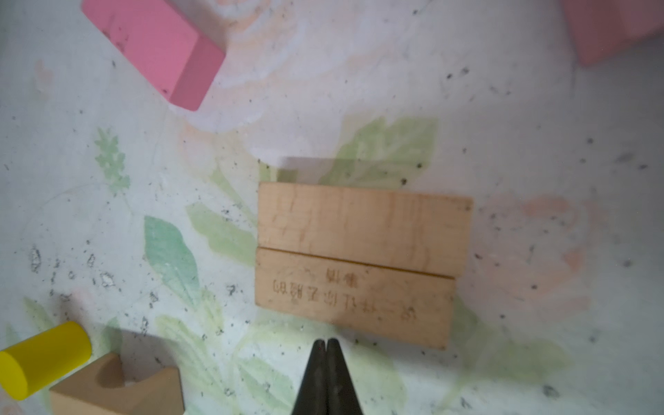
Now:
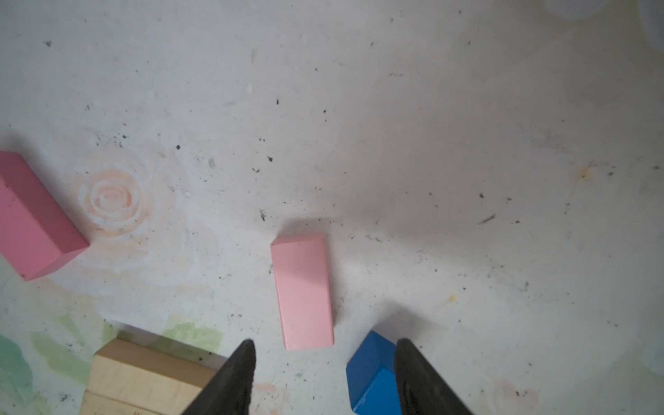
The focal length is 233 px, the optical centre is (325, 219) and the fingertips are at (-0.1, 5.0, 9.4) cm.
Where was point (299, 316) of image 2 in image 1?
out of view
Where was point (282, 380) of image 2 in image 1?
[579, 182]
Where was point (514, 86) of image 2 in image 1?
out of view
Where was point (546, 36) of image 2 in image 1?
out of view
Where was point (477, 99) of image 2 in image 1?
out of view
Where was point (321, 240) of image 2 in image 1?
out of view
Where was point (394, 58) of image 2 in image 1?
out of view
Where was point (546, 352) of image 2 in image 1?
out of view
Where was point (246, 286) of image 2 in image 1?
[466, 6]
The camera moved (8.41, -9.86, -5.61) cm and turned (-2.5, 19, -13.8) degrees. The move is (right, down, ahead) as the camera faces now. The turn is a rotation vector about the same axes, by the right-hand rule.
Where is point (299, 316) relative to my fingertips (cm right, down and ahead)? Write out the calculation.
In image 1: out of view, so can't triangulate
Estimated depth: about 13.2 cm
Right of the camera: about -1.5 cm
Down from the camera: about 5.2 cm
Offset = (right, down, depth) - fingertips = (-1.5, 5.2, 13.2) - (-0.1, 5.0, 9.4) = (-1.4, 0.2, 3.8) cm
Between the fingers? no
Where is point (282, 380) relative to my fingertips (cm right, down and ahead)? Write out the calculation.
In image 1: (579, 182)
Lens distortion: small
Corrected for the turn = (579, 182) rotated by (2.5, -19, 13.8) degrees = (454, 221)
Shift in x = 454 - 282 = 172 px
Pixels from centre = 454 - 325 = 129 px
Depth = (focal length * move right - pixels from centre * move ahead) / shift = (233 * 8.41 - 129 * (-5.61)) / 172 = (1959.53 - (-723.69)) / 172 = 2683.22 / 172 = 15.6 cm
Right of the camera: about -2.9 cm
Down from the camera: about 10.1 cm
Offset = (right, down, depth) - fingertips = (-2.9, 10.1, 15.6) - (-0.1, 5.0, 9.4) = (-2.8, 5.1, 6.2) cm
Between the fingers? no
